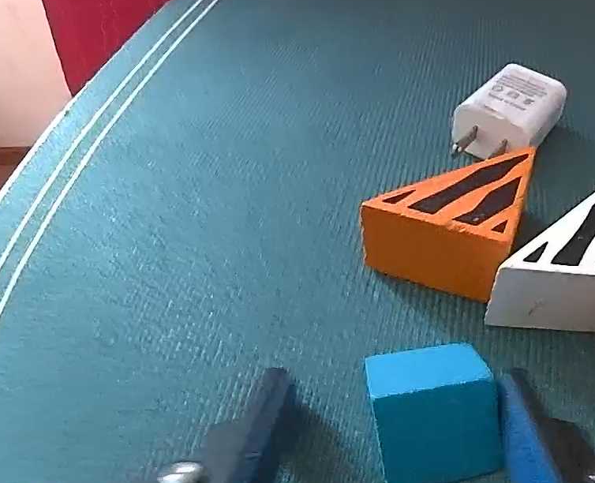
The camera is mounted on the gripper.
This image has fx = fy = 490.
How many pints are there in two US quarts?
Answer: Four pints
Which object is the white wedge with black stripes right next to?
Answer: It is right next to the orange striped wedge.
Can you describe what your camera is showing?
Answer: I see a teal ridged surface with a blue block near my gripper, an orange and a white wedge with black stripes, and a white plug-in charger behind them.
Which one is deeper in the image, the blue cube @ column 432, row 421 or the green table @ column 207, row 251? Answer in a sentence.
Answer: Of the green table @ column 207, row 251 and the blue cube @ column 432, row 421, the one sitting further away is the green table.
